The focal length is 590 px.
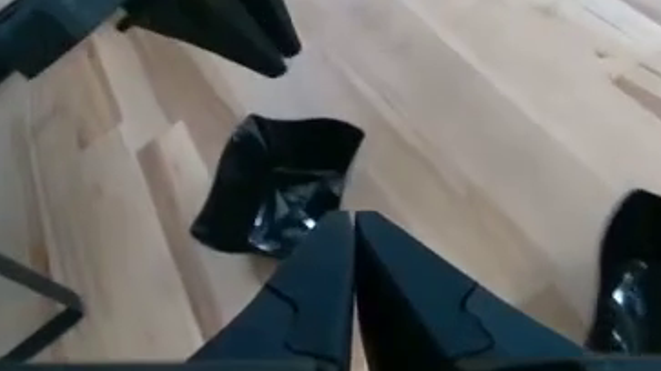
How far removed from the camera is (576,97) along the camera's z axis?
32.6 cm

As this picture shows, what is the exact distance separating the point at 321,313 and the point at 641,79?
12.10 inches

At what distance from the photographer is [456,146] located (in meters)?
0.340

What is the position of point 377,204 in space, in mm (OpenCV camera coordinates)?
(26, 10, 340)

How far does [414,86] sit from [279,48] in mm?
111

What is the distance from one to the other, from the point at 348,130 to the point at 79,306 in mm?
208

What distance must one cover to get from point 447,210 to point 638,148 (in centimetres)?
9.9

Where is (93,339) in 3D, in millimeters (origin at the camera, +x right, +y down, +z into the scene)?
(-148, 95, 369)

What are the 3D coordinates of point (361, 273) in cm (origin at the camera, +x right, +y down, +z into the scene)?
(0.4, 1.3, 8.9)

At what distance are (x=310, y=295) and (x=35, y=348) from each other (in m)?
0.375

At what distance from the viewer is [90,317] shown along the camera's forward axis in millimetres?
379

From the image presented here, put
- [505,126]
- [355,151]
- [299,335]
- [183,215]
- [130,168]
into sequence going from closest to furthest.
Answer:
[299,335], [505,126], [355,151], [183,215], [130,168]

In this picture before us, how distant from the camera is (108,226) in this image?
16.24 inches

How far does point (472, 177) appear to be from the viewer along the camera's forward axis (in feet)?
1.072

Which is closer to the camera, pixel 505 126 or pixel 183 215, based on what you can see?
pixel 505 126

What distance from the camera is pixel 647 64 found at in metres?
0.319

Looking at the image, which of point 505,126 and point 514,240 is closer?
point 514,240

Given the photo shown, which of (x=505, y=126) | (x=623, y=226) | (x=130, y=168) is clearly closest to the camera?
(x=623, y=226)

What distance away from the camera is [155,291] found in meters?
0.369

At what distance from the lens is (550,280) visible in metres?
0.287

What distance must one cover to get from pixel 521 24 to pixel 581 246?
0.147 metres

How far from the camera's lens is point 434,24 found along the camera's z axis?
0.388 meters

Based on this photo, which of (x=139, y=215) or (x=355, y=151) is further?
(x=139, y=215)
